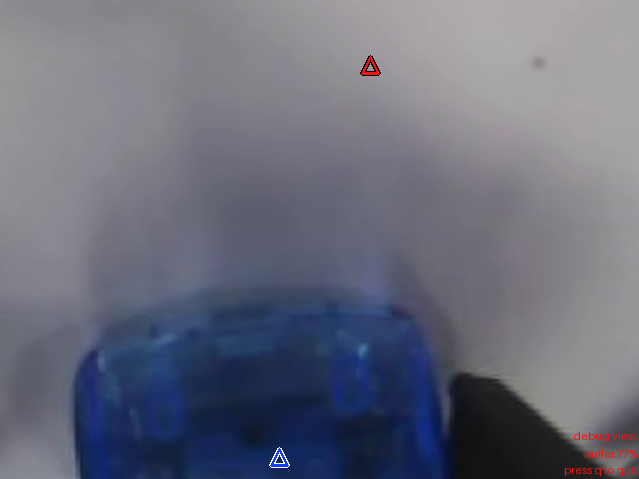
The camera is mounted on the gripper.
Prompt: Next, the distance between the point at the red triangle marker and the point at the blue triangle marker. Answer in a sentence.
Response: I'd say 39 mm.

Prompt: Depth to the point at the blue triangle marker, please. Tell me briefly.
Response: 107 mm from the camera.

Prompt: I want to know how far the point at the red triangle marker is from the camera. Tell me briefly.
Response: 109 mm, roughly.

